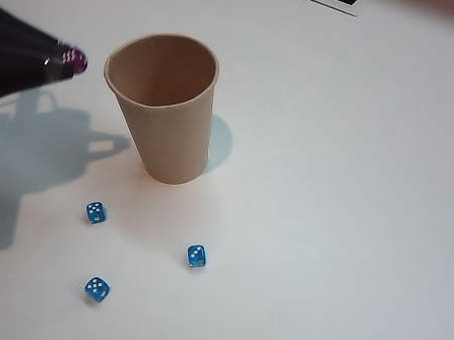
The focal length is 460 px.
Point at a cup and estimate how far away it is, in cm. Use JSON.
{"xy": [161, 75], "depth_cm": 34.9}
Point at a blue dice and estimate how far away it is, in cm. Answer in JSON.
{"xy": [95, 288], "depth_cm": 30.4}
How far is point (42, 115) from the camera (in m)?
0.417
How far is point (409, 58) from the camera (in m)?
0.438
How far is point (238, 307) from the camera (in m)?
0.304
